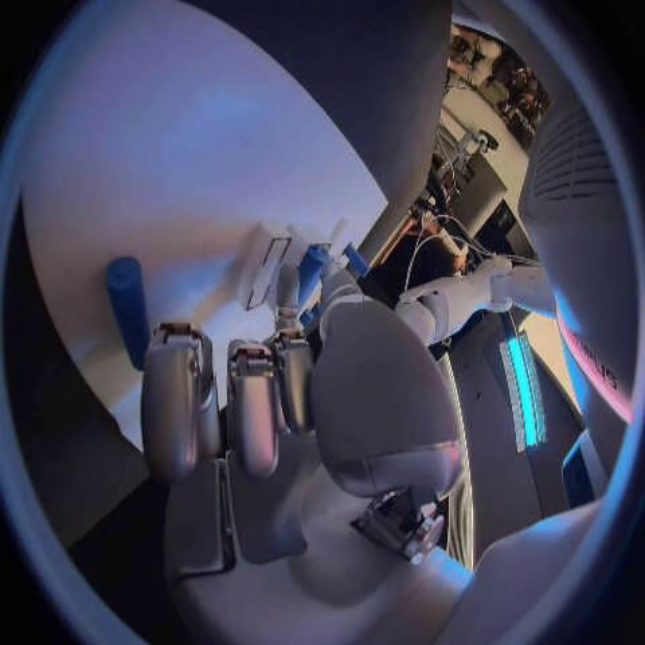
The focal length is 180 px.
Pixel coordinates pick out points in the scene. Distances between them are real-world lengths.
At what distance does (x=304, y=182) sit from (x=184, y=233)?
0.256 ft

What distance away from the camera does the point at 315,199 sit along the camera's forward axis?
0.129 m

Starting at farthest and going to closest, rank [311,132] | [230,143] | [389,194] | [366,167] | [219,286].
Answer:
[389,194] > [366,167] > [219,286] > [311,132] > [230,143]

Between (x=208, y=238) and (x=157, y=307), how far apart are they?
41mm

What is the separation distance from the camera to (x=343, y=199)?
162mm

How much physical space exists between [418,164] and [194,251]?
1.309 feet

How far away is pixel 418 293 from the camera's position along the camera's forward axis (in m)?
0.363

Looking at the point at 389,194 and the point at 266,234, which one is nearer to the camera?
the point at 266,234

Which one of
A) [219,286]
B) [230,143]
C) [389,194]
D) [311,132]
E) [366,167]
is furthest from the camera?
[389,194]

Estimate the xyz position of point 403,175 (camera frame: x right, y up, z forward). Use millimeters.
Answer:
(147, 202, 253)

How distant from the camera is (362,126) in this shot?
104 mm

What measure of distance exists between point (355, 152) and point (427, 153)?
30.2 centimetres

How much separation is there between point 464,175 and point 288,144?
1644 mm

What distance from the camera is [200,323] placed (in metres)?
0.113

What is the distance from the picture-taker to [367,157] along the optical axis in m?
0.139

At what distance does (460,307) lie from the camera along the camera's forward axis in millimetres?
343

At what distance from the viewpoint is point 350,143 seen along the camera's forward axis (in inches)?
4.30

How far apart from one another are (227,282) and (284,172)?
0.221 ft

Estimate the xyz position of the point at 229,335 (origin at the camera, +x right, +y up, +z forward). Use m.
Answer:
(-0.085, -0.010, 0.160)

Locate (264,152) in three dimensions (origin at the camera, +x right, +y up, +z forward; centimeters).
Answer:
(-2.6, 6.5, 7.0)

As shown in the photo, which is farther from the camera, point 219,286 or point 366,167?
point 366,167

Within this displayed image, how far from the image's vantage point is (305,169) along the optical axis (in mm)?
100

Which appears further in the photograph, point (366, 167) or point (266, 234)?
point (366, 167)
